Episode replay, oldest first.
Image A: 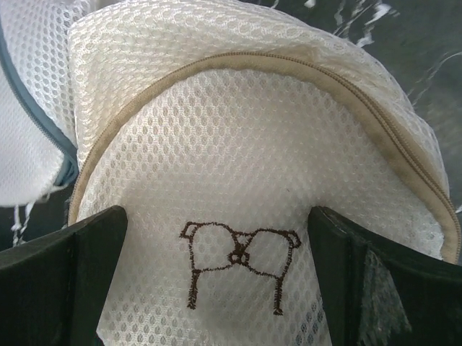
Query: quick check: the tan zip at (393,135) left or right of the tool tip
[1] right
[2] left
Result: [1] right
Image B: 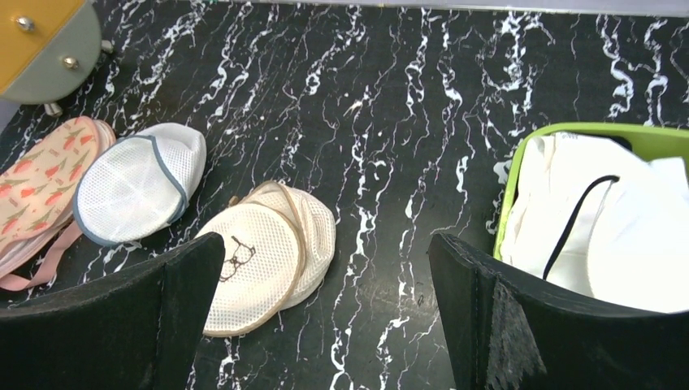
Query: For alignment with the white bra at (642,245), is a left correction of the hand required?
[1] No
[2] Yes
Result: [1] No
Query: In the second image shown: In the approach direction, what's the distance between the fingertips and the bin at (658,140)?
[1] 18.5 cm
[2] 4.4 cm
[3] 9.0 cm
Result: [1] 18.5 cm
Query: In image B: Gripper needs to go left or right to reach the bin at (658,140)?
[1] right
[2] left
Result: [1] right
